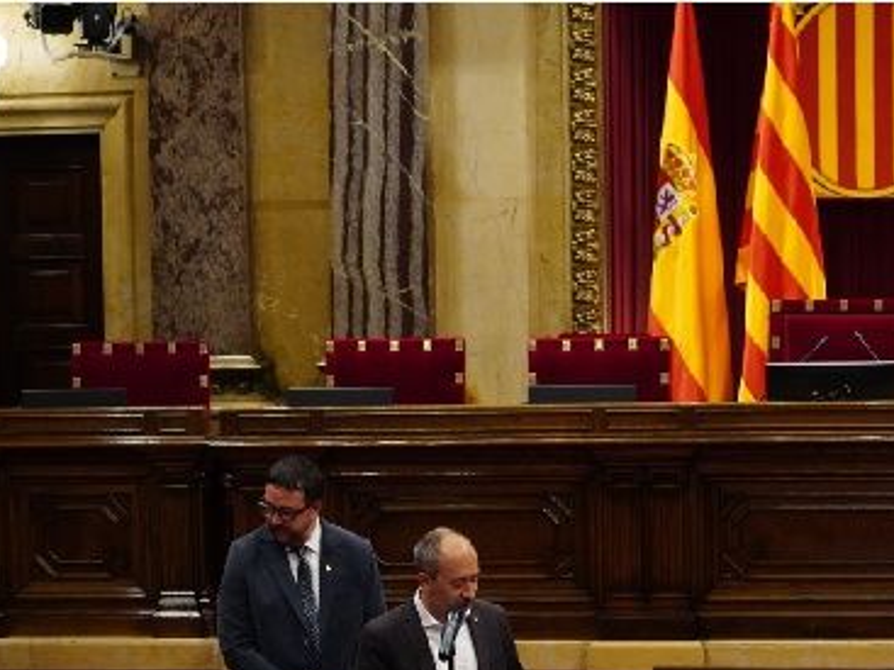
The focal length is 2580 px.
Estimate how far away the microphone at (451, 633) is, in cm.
625.8
